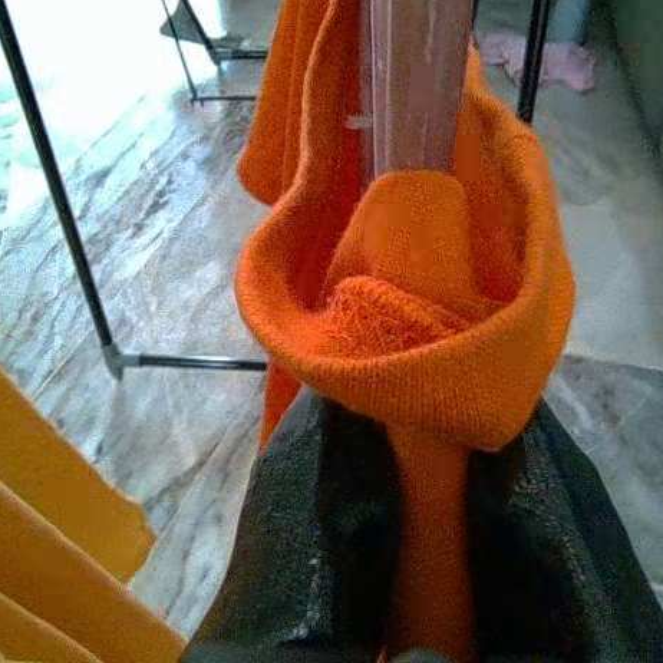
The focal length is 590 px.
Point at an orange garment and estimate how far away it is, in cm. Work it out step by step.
Pixel: (416, 297)
Opposite edges: (242, 315), (568, 319)
Apparent span = √((568 - 242)² + (319 - 315)²) = 326 px
True span ≈ 3.7 cm
Depth = focal length · true span / apparent span = 590 · 3.7 / 326 = 6.7 cm
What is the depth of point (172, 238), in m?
1.051
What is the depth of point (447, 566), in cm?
6.5
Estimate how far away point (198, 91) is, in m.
1.264
